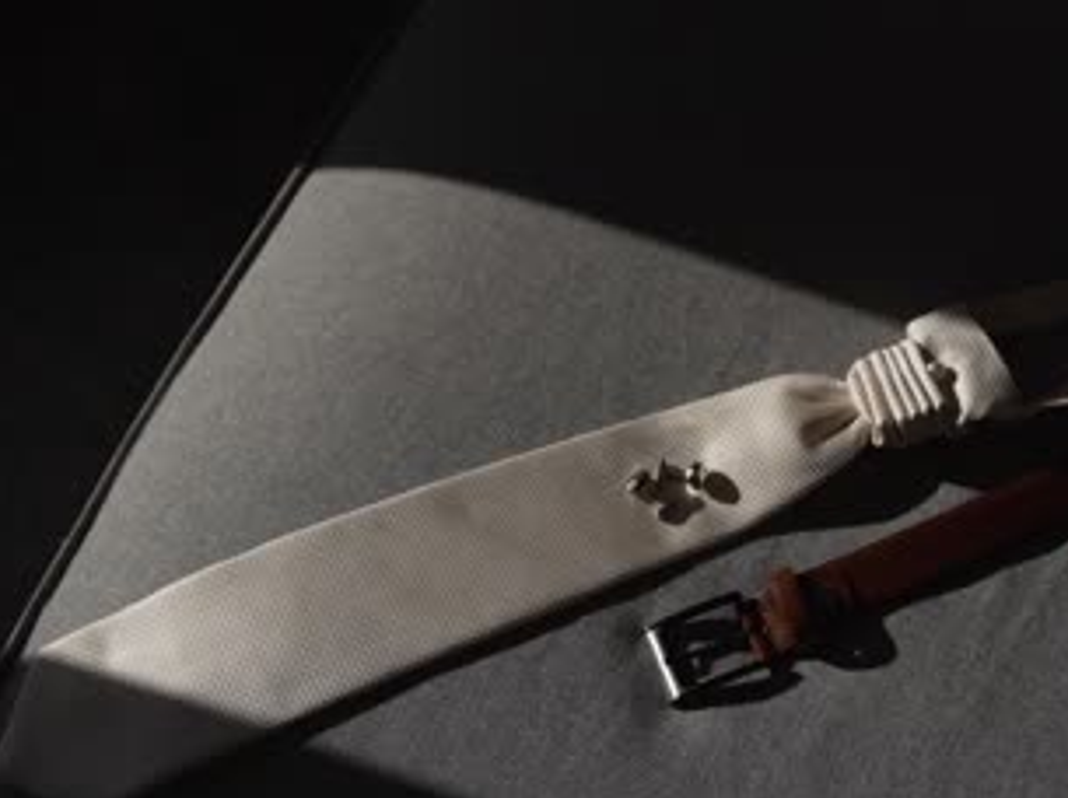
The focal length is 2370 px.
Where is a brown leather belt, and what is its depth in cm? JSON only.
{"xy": [915, 561], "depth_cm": 106.7}
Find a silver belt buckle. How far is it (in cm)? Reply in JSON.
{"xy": [705, 649], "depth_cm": 105.4}
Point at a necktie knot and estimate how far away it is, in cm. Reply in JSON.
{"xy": [905, 397], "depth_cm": 106.5}
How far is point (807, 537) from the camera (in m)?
1.084
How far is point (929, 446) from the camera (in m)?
1.101
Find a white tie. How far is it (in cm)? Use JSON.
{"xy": [516, 540], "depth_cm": 106.5}
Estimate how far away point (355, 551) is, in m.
1.055
